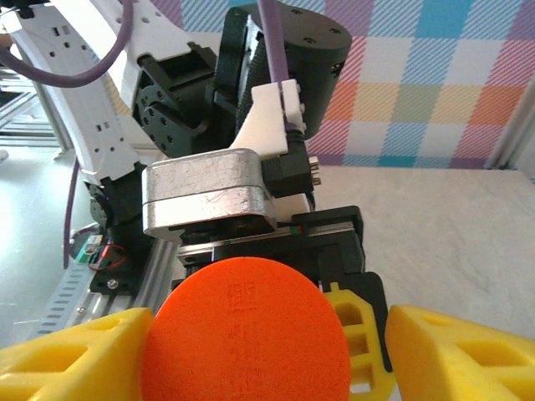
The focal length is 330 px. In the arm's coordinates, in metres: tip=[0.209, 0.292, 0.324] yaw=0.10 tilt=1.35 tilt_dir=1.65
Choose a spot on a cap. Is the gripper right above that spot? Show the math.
Cap: pixel (247, 333)
Spot straight below the gripper: (268, 325)
Error right in the image ≈ -0.006 m
Error up in the image ≈ -0.007 m
Image right, in the arm's axes = (cos(yaw), sin(yaw)) = (cos(0.10), sin(0.10)) = (0.995, 0.100)
Image up, in the arm's axes = (-sin(yaw), cos(yaw)) = (-0.100, 0.995)
Move = error right * image right + error up * image up = -0.006 * (0.995, 0.100) + (-0.007) * (-0.100, 0.995) = (-0.005, -0.008) m
Goal = tip + move = (0.209, 0.292) + (-0.005, -0.008) = (0.204, 0.284) m
Length of the move = sqrt((-0.005)^2 + (-0.008)^2) = 0.009 m
Lined up (within 0.02 m)? 0.009 < 0.02, so yes
